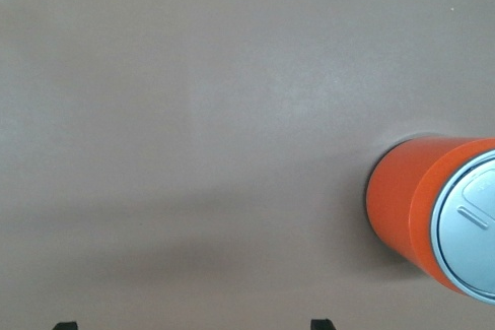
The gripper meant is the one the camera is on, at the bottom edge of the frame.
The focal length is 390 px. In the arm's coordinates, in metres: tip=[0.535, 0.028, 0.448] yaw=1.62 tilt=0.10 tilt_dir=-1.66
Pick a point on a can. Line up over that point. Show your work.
Can: pixel (454, 202)
Spot straight below the gripper: (241, 191)
Gap right in the picture ~ 0.222 m
Gap up in the picture ~ 0.014 m (as if seen from straight overhead; perspective puts the point's pixel below the landing spot)
Picture right, in the arm's axes = (cos(yaw), sin(yaw)) = (cos(1.62), sin(1.62)) = (-0.049, 0.999)
Picture up, in the arm's axes = (-sin(yaw), cos(yaw)) = (-0.999, -0.049)
Move = gap right * picture right + gap up * picture up = 0.222 * (-0.049, 0.999) + 0.014 * (-0.999, -0.049) = (-0.025, 0.221) m
Target = tip + move = (0.535, 0.028) + (-0.025, 0.221) = (0.510, 0.249) m
Distance to move = sqrt((-0.025)**2 + 0.221**2) = 0.222 m
Lined up before the move (within 0.02 m)? 0.222 >= 0.02, so no
